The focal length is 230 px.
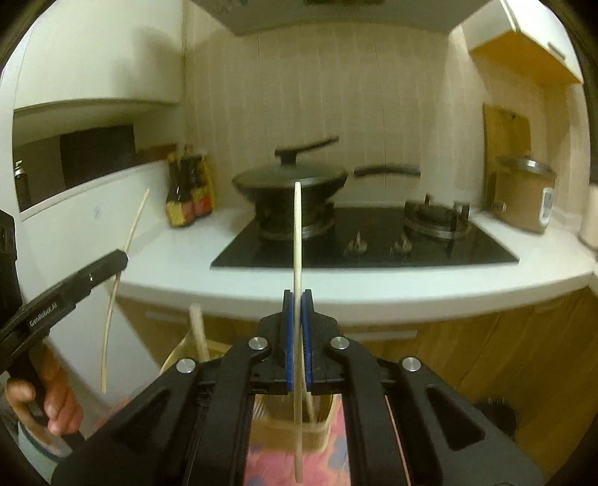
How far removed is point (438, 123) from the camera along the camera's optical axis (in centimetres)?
67.9

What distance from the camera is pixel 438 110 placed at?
2.154 feet

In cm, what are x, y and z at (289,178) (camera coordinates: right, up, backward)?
(-2.1, 14.5, -50.3)

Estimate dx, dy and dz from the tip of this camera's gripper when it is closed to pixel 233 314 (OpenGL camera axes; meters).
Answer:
(-0.121, -0.097, -0.270)

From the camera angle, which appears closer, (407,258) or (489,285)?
(489,285)

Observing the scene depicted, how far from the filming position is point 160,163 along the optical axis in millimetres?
704

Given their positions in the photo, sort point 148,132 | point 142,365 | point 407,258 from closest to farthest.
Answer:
point 407,258 → point 142,365 → point 148,132

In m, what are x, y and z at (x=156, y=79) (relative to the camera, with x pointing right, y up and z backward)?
(-0.544, 0.625, -0.579)

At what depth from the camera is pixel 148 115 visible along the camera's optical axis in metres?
0.80

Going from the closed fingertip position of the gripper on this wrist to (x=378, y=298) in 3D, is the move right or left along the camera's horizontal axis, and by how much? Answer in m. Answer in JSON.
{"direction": "right", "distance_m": 0.126}

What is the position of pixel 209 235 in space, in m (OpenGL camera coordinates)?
(-0.272, 0.024, -0.665)

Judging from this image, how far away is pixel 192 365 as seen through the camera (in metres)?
0.06

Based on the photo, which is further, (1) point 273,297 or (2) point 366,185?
(2) point 366,185

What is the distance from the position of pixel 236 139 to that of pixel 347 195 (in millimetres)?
499

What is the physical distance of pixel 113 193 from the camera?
50.5 cm

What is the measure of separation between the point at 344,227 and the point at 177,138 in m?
0.81

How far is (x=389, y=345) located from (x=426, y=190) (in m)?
0.67

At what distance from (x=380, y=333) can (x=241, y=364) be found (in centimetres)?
37.8

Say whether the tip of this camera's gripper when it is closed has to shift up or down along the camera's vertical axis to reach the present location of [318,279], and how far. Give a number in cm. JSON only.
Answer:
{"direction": "down", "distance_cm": 2.9}

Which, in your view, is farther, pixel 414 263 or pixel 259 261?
pixel 259 261

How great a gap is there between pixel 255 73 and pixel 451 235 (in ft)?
2.89

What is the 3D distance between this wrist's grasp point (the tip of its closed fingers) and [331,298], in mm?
240

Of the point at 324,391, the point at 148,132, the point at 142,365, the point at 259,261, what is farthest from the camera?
the point at 148,132

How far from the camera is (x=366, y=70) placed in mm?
648

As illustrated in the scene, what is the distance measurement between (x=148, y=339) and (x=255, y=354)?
0.71 m

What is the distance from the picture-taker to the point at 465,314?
32.7cm

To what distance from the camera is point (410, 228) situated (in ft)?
1.85
